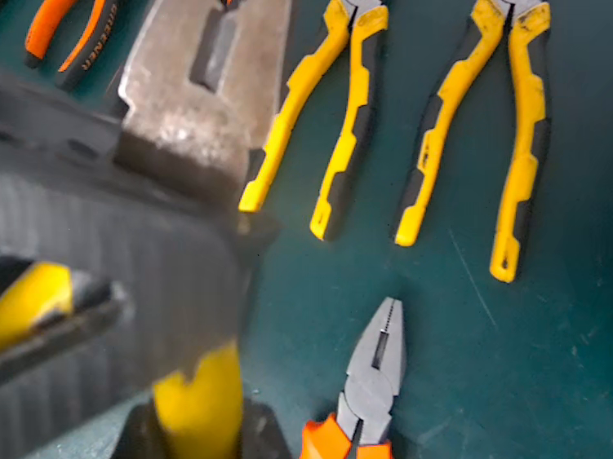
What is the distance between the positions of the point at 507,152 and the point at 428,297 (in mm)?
75

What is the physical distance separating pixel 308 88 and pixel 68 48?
173mm

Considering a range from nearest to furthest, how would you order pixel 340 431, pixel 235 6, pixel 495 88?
pixel 235 6
pixel 340 431
pixel 495 88

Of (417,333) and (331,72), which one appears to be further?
(331,72)

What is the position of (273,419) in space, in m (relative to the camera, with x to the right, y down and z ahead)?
(-0.006, 0.026, 0.087)

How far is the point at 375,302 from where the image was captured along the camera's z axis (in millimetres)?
285

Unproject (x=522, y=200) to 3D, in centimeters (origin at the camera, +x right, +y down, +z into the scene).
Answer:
(9.2, -1.4, 27.3)

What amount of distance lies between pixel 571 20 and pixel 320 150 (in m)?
0.135

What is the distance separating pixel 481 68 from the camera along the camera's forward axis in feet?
0.970

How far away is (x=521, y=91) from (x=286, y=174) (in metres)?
0.117

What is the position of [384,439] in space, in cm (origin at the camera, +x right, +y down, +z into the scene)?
(3.0, 8.1, 26.5)

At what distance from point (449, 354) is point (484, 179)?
0.078 metres

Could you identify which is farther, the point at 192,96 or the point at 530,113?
the point at 530,113

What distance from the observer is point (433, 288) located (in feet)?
0.927

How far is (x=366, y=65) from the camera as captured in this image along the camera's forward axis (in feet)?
0.959

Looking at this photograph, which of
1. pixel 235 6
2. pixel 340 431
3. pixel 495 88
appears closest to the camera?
pixel 235 6

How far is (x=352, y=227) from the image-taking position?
0.293m

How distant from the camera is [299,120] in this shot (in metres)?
0.308

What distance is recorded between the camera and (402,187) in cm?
29.3

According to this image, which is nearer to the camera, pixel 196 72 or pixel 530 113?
pixel 196 72

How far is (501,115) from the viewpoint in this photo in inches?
11.47

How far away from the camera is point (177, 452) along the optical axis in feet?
0.262

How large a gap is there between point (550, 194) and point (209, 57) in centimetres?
24.1
